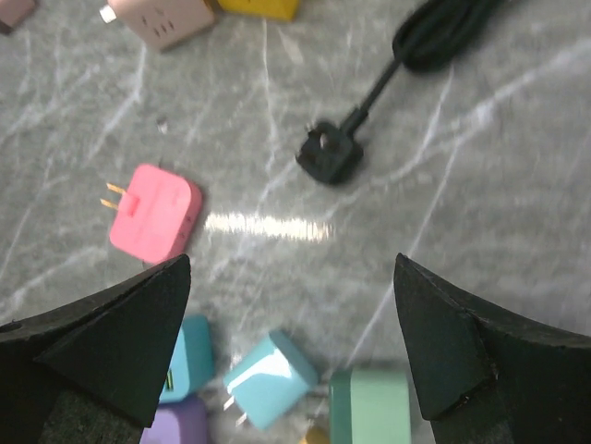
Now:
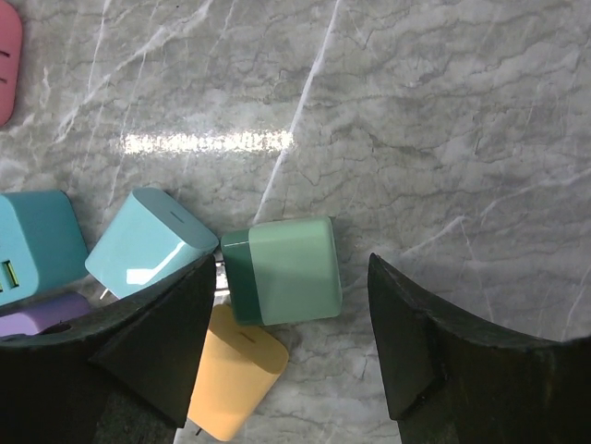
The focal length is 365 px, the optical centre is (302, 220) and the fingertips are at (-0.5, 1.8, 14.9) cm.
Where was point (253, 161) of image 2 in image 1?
[351, 320]
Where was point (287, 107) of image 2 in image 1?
[381, 287]
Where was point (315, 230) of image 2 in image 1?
[398, 392]
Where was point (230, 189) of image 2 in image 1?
[331, 337]
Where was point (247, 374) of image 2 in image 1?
out of view
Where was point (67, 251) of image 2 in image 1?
[200, 362]
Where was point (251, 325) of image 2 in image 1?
out of view
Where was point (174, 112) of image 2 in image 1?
[299, 276]
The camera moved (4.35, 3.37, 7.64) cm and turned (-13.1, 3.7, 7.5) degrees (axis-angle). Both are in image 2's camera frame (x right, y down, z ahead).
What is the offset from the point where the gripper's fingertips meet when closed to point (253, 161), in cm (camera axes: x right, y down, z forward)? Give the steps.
Match in image 1: (351, 320)
Lens distortion: small
Corrected for the turn = (351, 320) rotated by (13.1, -3.7, -7.5) degrees = (333, 229)
Parallax in x = 333 - 253 = 80 px
Pixels from centre = 333 - 302 = 31 px
Depth = (focal length * move right - pixels from centre * move ahead) / parallax = (365 * 4.35 - 31 * 7.64) / 80 = (1587.75 - 236.84) / 80 = 1350.91 / 80 = 16.9 cm
Right of the camera = (x - centre x) * depth / focal length = (253 - 302) * 16.9 / 365 = -2.3 cm
Down from the camera = (y - centre y) * depth / focal length = (161 - 220) * 16.9 / 365 = -2.7 cm
Offset = (right, down, depth) - fingertips = (-2.3, -2.7, 16.9) - (-0.5, 1.8, 14.9) = (-1.8, -4.5, 2.0) cm
Between the fingers? no
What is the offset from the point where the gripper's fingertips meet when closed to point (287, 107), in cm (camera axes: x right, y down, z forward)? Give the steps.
Match in image 1: (381, 287)
Lens distortion: small
Corrected for the turn = (381, 287) rotated by (13.1, -3.7, -7.5) degrees = (358, 194)
Parallax in y = 194 - 107 = 87 px
Pixels from centre = 194 - 220 = -26 px
Depth = (focal length * move down - pixels from centre * move ahead) / parallax = (365 * 3.37 - (-26) * 7.64) / 87 = (1230.05 - (-198.64)) / 87 = 1428.69 / 87 = 16.4 cm
Right of the camera = (x - centre x) * depth / focal length = (287 - 302) * 16.4 / 365 = -0.7 cm
Down from the camera = (y - centre y) * depth / focal length = (107 - 220) * 16.4 / 365 = -5.1 cm
Offset = (right, down, depth) - fingertips = (-0.7, -5.1, 16.4) - (-0.5, 1.8, 14.9) = (-0.2, -6.9, 1.5) cm
Between the fingers? no
